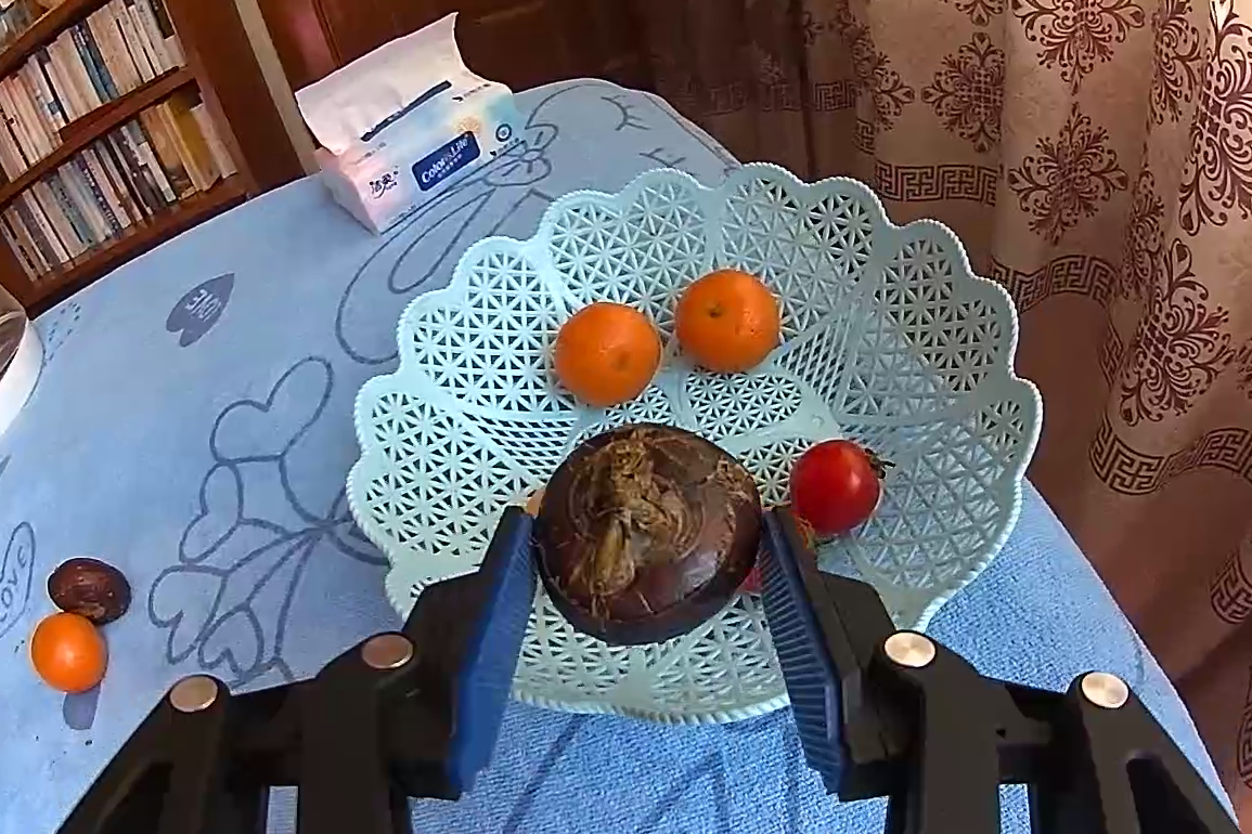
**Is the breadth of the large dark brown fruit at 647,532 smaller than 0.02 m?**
No

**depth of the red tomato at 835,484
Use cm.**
The depth is 19.3 cm.

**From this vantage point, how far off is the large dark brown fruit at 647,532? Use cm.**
10.7 cm, roughly.

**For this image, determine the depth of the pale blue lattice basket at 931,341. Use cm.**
21.9 cm from the camera.

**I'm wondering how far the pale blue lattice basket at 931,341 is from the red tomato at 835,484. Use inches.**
Approximately 2.6 in.

